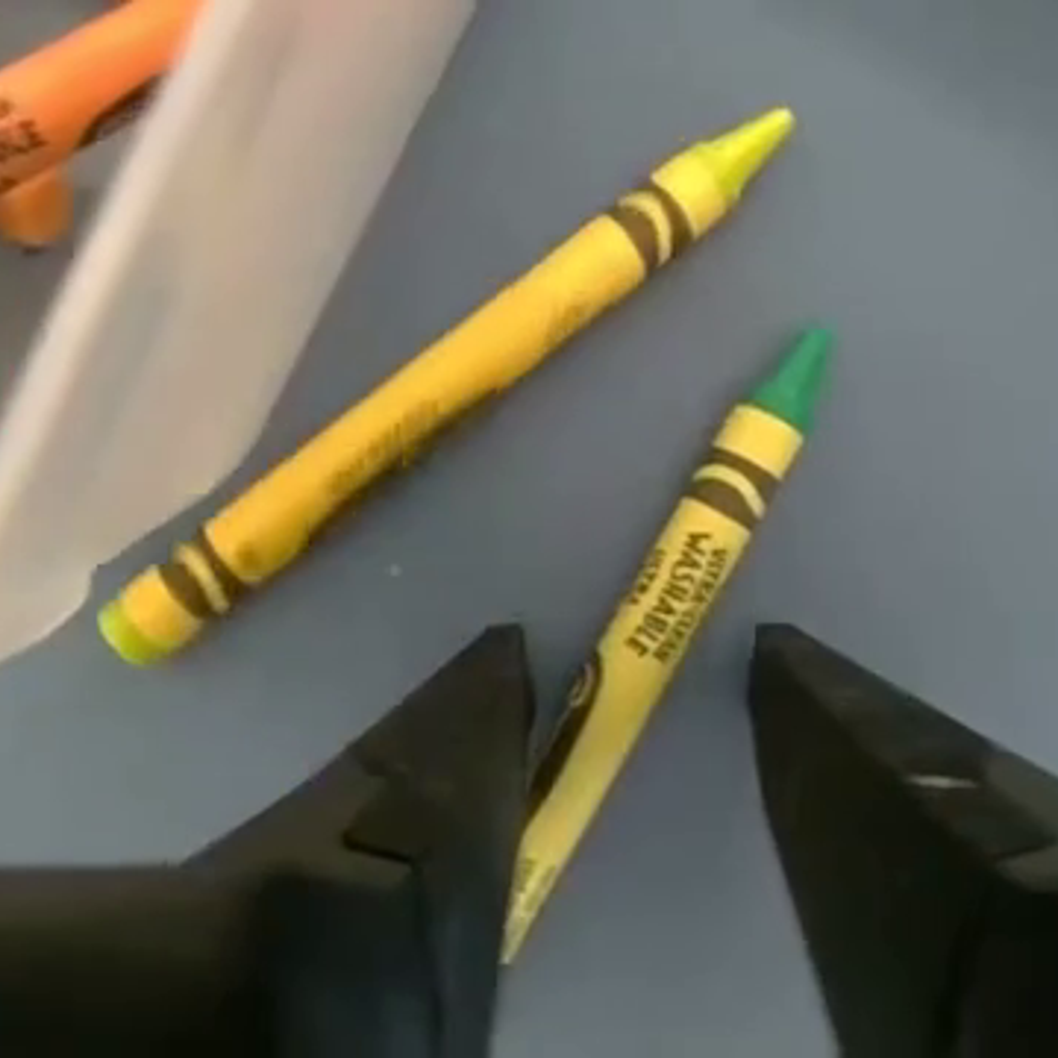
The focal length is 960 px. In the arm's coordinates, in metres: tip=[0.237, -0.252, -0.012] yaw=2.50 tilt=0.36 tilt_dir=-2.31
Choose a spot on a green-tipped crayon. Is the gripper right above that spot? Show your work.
Green-tipped crayon: pixel (677, 601)
Where the gripper would land: (638, 693)
Error right in the image ≈ 0.003 m
Error up in the image ≈ 0.011 m
Image right, in the arm's axes = (cos(yaw), sin(yaw)) = (cos(2.50), sin(2.50)) = (-0.801, 0.598)
Image up, in the arm's axes = (-sin(yaw), cos(yaw)) = (-0.598, -0.801)
Move = error right · image right + error up · image up = 0.003 · (-0.801, 0.598) + 0.011 · (-0.598, -0.801) = (-0.009, -0.007) m
Goal = tip + move = (0.237, -0.252) + (-0.009, -0.007) = (0.228, -0.259) m
Length of the move = √((-0.009)² + (-0.007)²) = 0.011 m
Lined up (within 0.02 m)? 0.011 < 0.02, so yes
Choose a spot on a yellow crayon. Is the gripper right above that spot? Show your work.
Yellow crayon: pixel (442, 383)
Where the gripper would land: (638, 693)
Error right in the image ≈ -0.022 m
Error up in the image ≈ 0.034 m
Image right, in the arm's axes = (cos(yaw), sin(yaw)) = (cos(2.50), sin(2.50)) = (-0.801, 0.598)
Image up, in the arm's axes = (-sin(yaw), cos(yaw)) = (-0.598, -0.801)
Move = error right · image right + error up · image up = -0.022 · (-0.801, 0.598) + 0.034 · (-0.598, -0.801) = (-0.003, -0.040) m
Goal = tip + move = (0.237, -0.252) + (-0.003, -0.040) = (0.234, -0.292) m
Length of the move = √((-0.003)² + (-0.040)²) = 0.040 m
Lined up (within 0.02 m)? 0.040 ≥ 0.02, so no
